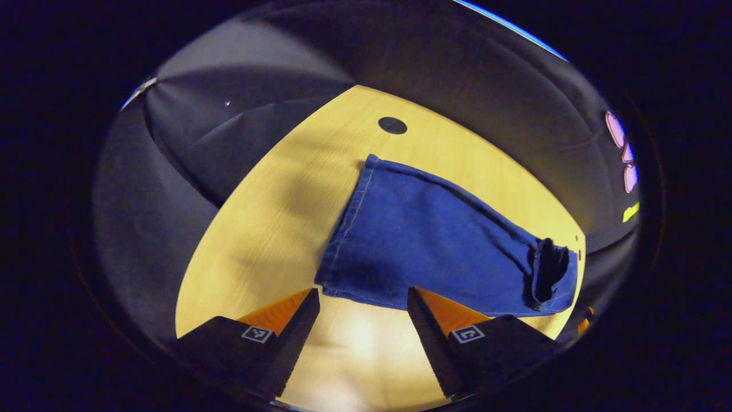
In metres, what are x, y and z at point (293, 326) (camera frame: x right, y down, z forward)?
(-0.041, 0.075, 0.078)

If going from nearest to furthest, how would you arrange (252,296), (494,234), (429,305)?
(429,305) → (252,296) → (494,234)

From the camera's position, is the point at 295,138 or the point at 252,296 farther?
the point at 295,138

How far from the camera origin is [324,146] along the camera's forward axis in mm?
249

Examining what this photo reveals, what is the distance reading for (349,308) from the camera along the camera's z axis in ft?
0.549

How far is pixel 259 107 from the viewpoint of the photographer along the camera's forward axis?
33.0 cm

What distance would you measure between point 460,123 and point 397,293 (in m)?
0.407

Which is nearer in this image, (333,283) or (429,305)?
(429,305)

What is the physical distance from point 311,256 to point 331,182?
0.107 m

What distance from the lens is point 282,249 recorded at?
0.182 meters

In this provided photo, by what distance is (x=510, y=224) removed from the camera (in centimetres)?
23.1

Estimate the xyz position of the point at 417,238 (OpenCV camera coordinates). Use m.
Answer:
(0.064, 0.039, 0.212)

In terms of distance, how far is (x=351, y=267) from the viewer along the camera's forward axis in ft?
0.604

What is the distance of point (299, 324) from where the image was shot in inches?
3.35

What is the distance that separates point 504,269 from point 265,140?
590mm

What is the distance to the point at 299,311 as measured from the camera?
98 millimetres

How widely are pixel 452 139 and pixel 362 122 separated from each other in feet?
0.596

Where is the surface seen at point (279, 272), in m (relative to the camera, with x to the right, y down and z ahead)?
(-0.091, 0.077, 0.171)

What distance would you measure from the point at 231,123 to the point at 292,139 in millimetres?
263

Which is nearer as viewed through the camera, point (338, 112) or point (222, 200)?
point (338, 112)

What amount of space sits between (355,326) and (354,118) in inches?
13.92

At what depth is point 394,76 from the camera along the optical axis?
27.6 cm

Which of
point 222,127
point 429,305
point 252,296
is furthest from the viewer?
point 222,127
